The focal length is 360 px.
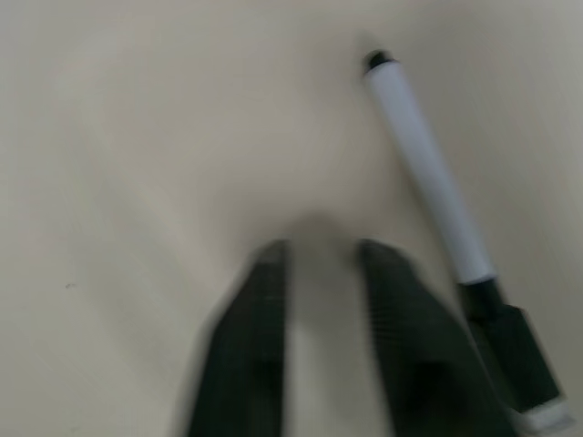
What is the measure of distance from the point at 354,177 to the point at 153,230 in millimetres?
60

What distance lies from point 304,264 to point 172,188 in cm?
4.4

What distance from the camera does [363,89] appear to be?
104 millimetres

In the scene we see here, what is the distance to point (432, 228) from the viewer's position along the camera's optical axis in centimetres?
10.2

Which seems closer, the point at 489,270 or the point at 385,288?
the point at 385,288

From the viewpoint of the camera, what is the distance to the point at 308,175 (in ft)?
0.339

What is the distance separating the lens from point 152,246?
10.3 cm

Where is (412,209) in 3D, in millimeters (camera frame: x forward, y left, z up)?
(102, -34, 3)

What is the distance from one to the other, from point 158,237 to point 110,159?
0.028 m

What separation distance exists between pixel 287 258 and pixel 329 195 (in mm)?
24

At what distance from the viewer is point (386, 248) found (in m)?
0.083

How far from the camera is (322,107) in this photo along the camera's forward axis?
0.103 m

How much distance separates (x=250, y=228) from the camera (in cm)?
10.2

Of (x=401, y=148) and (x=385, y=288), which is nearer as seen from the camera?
(x=385, y=288)

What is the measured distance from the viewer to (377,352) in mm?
74

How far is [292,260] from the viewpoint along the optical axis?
10.0 cm

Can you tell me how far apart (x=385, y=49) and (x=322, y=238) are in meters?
0.058

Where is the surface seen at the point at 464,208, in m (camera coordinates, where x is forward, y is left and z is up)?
(0.100, -0.048, 0.003)

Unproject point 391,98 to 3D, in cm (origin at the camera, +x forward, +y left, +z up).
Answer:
(10.1, -2.8, 3.4)

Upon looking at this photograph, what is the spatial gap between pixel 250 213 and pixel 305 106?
0.113 ft

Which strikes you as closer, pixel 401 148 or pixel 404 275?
pixel 404 275
